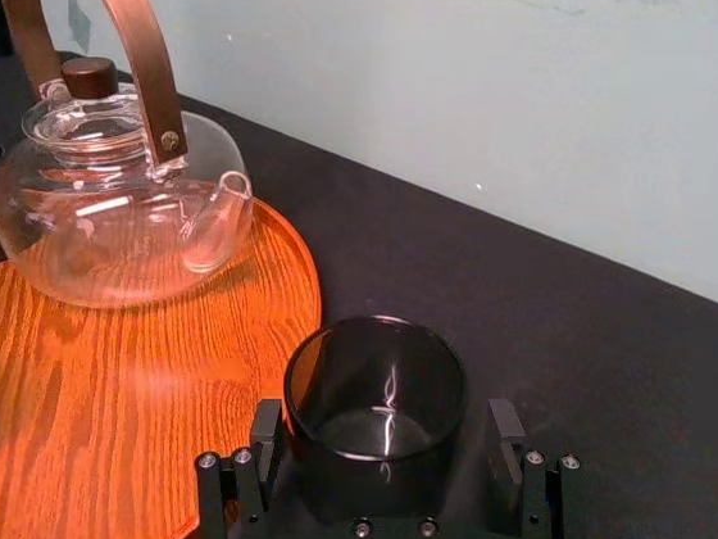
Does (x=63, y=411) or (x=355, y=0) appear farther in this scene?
(x=355, y=0)

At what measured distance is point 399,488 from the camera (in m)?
0.168

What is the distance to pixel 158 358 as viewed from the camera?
26.4 centimetres

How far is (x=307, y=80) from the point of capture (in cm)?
46.4

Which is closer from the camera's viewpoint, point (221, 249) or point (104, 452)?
point (104, 452)

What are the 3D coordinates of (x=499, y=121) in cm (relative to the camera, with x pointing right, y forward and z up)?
(10.0, 35.6, 10.6)

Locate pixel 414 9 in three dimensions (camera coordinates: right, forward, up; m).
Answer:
(0.040, 0.359, 0.187)

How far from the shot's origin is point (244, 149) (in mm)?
486

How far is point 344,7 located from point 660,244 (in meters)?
0.294

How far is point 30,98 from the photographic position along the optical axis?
0.601 m

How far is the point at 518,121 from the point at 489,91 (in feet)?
0.097

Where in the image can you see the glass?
(377, 397)

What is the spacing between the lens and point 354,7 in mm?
392

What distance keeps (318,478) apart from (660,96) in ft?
0.905

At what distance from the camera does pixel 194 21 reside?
535 mm

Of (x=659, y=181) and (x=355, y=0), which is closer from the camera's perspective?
(x=659, y=181)

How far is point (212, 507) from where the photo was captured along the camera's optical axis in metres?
0.140

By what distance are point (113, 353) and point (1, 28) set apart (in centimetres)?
93.2
